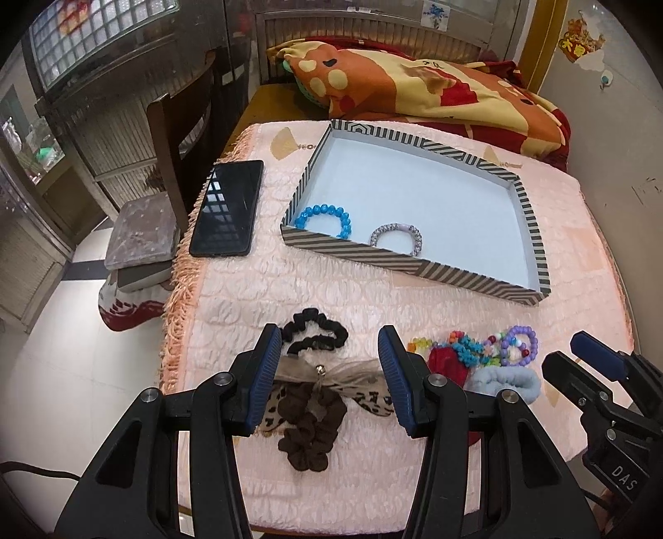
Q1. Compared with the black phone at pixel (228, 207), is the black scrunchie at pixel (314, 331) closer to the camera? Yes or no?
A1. Yes.

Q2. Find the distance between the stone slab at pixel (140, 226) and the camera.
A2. 61.2 centimeters.

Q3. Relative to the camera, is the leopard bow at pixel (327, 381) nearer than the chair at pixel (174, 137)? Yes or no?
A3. Yes.

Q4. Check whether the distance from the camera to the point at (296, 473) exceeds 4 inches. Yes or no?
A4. Yes.

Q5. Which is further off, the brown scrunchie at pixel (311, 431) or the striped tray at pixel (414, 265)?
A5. The striped tray.

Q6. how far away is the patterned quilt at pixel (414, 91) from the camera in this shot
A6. 32.9 centimeters.

